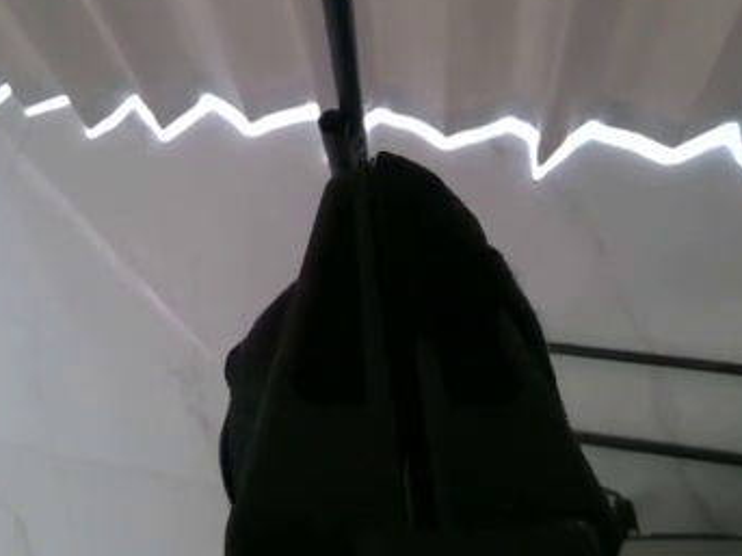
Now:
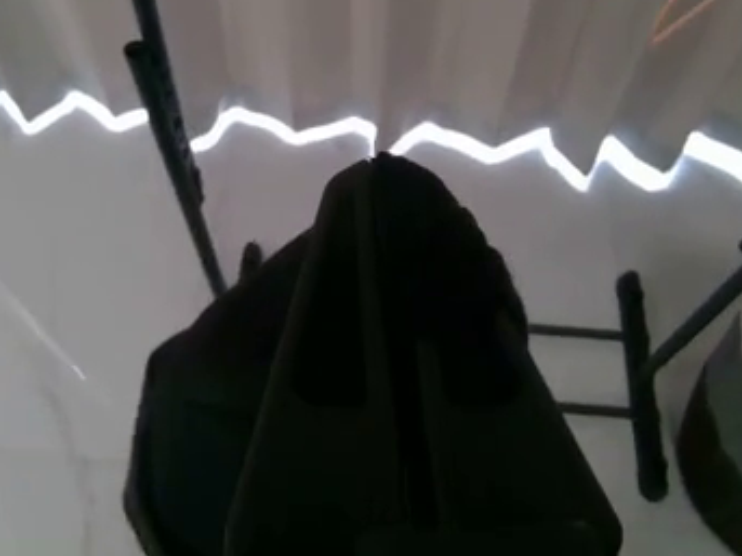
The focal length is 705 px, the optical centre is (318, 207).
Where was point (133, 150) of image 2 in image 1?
[269, 156]
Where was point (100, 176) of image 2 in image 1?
[238, 185]
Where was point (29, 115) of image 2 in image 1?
[163, 121]
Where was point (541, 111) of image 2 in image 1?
[734, 108]
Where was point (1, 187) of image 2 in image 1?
[139, 197]
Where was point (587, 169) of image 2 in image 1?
out of view
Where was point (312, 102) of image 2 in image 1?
[468, 104]
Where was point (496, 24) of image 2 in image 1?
[693, 19]
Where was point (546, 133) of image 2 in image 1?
[734, 131]
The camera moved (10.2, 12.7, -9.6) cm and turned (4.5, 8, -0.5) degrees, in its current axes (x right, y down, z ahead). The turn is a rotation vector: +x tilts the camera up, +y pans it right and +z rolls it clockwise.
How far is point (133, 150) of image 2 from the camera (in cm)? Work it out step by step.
In image 1: (269, 156)
Lens distortion: small
With the camera's turn undone = (269, 156) rotated by (-4.5, -8, 0.5) degrees = (169, 210)
Disparity in y = 210 - 150 = 60 px
Pixels from centre = 210 - 207 = 3 px
Depth = (focal length * move down - pixels from centre * move ahead) / disparity = (705 * 12.7 - 3 * (-9.6)) / 60 = (8953.5 - (-28.8)) / 60 = 8982.3 / 60 = 149.7 cm
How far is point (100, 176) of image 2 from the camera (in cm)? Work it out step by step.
In image 1: (238, 185)
Lens distortion: small
With the camera's turn undone = (238, 185) rotated by (-4.5, -8, 0.5) degrees = (136, 239)
Disparity in y = 239 - 176 = 63 px
Pixels from centre = 239 - 207 = 32 px
Depth = (focal length * move down - pixels from centre * move ahead) / disparity = (705 * 12.7 - 32 * (-9.6)) / 63 = (8953.5 - (-307.2)) / 63 = 9260.7 / 63 = 147.0 cm
